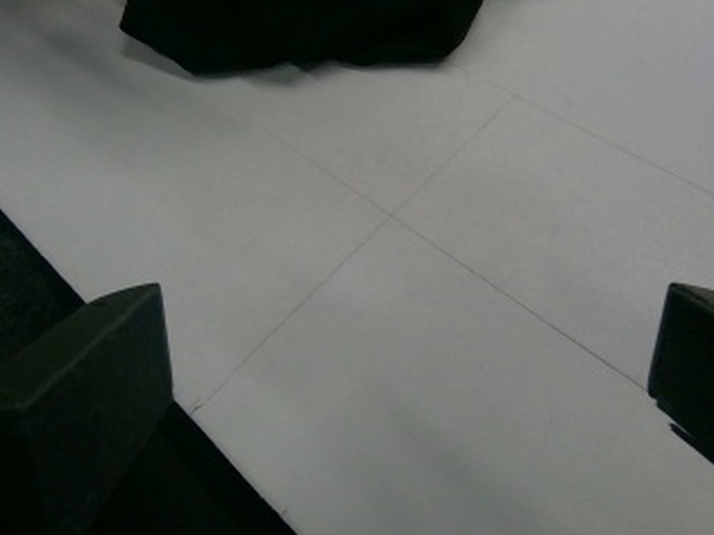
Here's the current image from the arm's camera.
**In terms of distance from the camera, does pixel (293, 517) exceed pixel (644, 230)? Return a boolean.**
False

**Guess how far pixel (3, 51) is from the lens. Reply in plain English.**
From the viewpoint of this photo, pixel (3, 51) is 28.2 cm away.

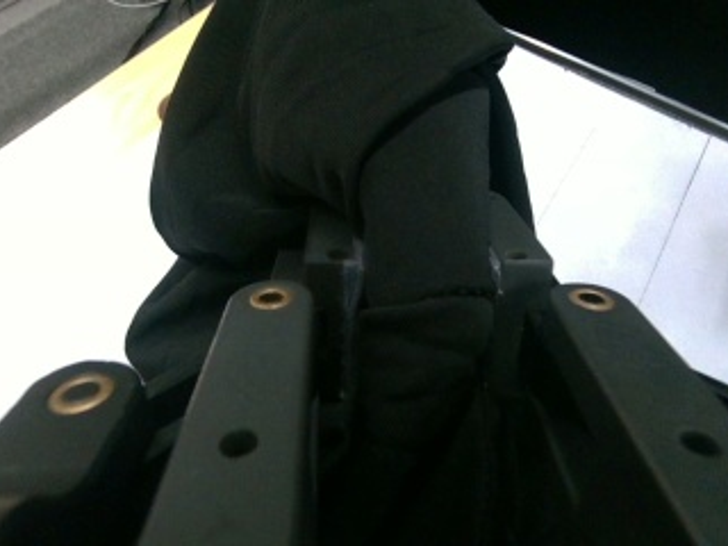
**In terms of distance from the camera, does pixel (576, 328) exceed pixel (51, 331)? Return a boolean.**
False

**Guess how far pixel (92, 62) is from the lens. Reply in plain English.**
From the viewpoint of this photo, pixel (92, 62) is 135.7 cm away.

